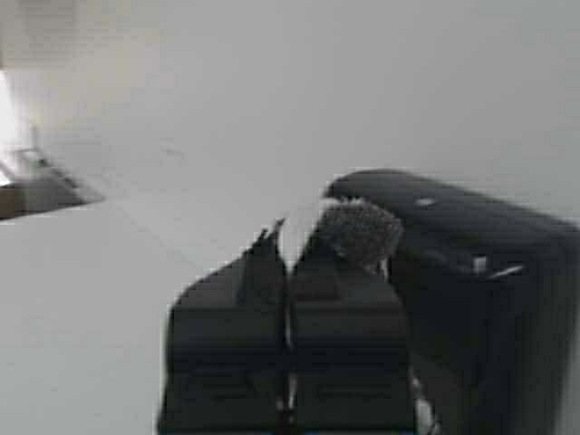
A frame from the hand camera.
closest to lens, the point at column 188, row 16 or the point at column 100, row 235:
the point at column 188, row 16
shallower of the point at column 449, row 59 and the point at column 530, row 277:
the point at column 530, row 277
camera distance difference the point at column 98, row 175 vs the point at column 111, row 80:
25.3 centimetres
depth to the point at column 540, row 343:
53.8 centimetres
the point at column 98, row 175 to the point at column 111, row 80 straight line:
37.6 centimetres
distance between the point at column 449, row 59 and the point at column 540, row 343:
34.5 centimetres
